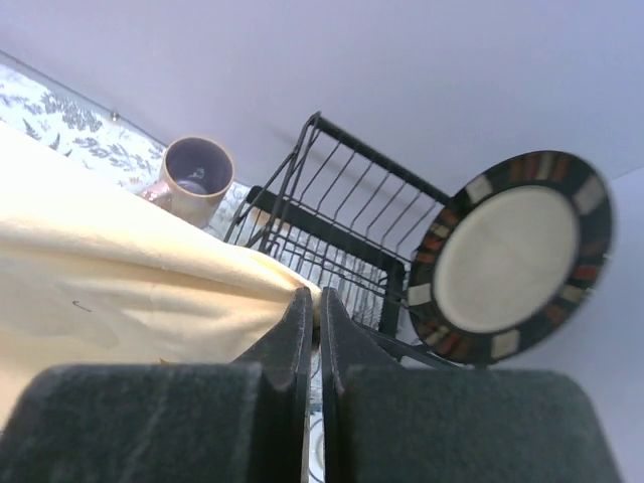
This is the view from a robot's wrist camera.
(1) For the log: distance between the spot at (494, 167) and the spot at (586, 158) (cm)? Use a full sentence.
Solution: The 3D distance between the spot at (494, 167) and the spot at (586, 158) comes to 11.6 centimeters.
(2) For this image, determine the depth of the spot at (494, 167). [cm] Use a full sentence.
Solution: Relative to the camera, the spot at (494, 167) sits at a depth of 43.2 centimeters.
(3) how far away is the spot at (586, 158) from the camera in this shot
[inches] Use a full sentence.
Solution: The spot at (586, 158) has a depth from the camera of 17.7 inches.
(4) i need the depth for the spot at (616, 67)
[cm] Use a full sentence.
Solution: From where the picture was taken, the spot at (616, 67) is about 36.6 centimeters away.
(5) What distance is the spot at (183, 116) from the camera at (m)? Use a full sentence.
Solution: In this image, the depth of the spot at (183, 116) is roughly 0.565 meters.
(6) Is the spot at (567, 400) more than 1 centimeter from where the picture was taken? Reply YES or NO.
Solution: YES
